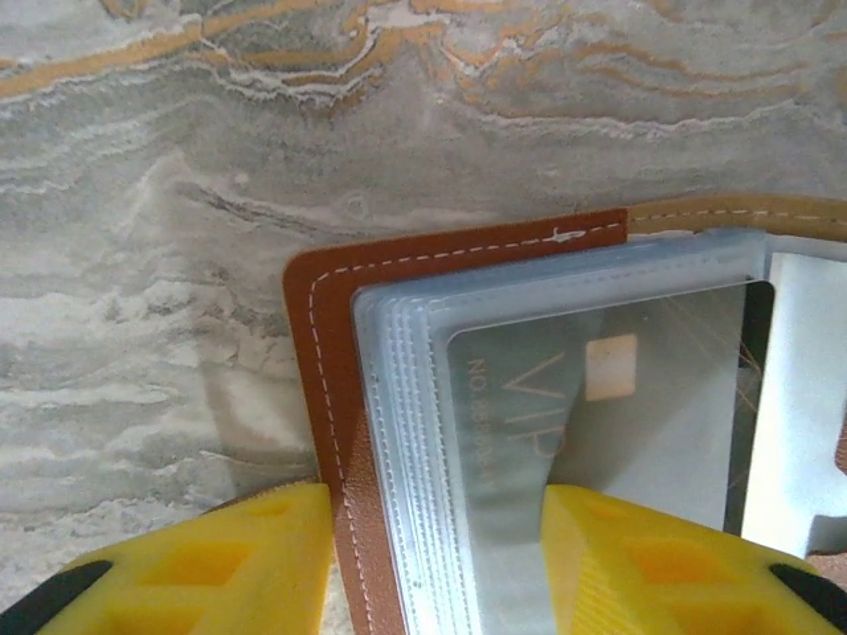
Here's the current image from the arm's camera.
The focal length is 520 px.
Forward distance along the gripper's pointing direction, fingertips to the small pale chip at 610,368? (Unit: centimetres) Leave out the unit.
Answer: 0.6
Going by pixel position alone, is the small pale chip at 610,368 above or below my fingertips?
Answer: above
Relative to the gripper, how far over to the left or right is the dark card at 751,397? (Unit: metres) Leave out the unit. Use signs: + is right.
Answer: 0.056
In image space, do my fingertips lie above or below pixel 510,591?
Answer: above
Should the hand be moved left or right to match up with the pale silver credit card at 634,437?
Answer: right
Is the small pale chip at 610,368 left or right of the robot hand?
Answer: right
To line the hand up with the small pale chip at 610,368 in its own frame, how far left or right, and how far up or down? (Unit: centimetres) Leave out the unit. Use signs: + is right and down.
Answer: 2.9, -2.7
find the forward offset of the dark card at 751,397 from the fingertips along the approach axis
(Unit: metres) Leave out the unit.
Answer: 0.009
